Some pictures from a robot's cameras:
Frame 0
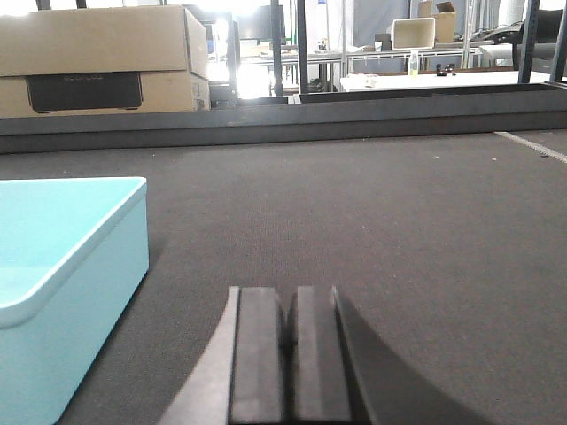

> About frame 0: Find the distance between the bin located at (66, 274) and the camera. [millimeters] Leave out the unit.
289
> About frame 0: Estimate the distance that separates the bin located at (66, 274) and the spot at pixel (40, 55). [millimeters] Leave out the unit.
821
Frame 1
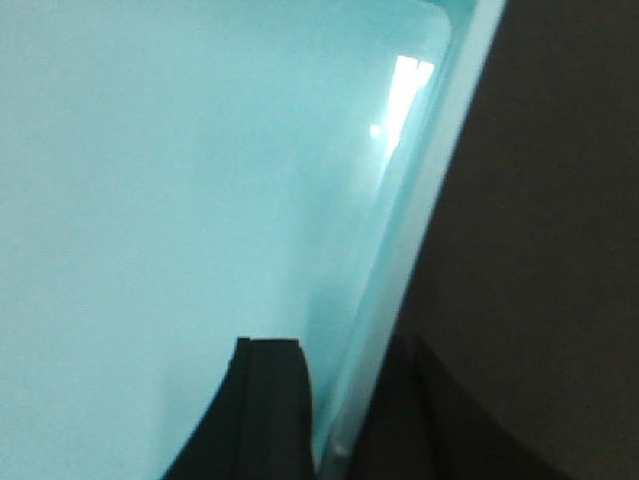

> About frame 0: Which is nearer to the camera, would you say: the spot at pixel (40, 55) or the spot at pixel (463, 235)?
spot at pixel (463, 235)
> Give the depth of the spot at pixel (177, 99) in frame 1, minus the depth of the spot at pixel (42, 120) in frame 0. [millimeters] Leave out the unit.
-749
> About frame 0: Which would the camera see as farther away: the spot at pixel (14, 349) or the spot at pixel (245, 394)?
spot at pixel (14, 349)
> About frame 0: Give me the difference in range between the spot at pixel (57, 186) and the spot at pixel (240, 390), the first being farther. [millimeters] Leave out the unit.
377
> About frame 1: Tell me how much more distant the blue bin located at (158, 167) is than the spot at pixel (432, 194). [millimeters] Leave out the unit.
41
